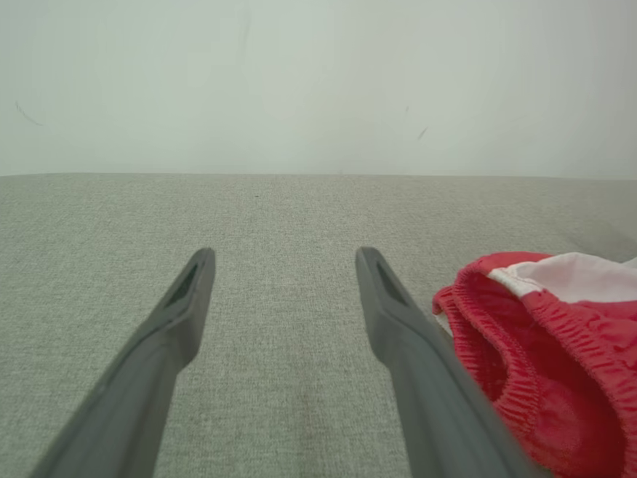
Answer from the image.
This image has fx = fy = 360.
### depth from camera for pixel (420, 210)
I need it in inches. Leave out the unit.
12.7

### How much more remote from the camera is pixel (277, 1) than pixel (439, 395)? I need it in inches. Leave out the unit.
13.1

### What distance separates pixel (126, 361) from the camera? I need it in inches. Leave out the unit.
2.6

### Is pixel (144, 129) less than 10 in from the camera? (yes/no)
No

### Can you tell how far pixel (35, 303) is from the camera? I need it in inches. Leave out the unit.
7.7

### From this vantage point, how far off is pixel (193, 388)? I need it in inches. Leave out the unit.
6.5

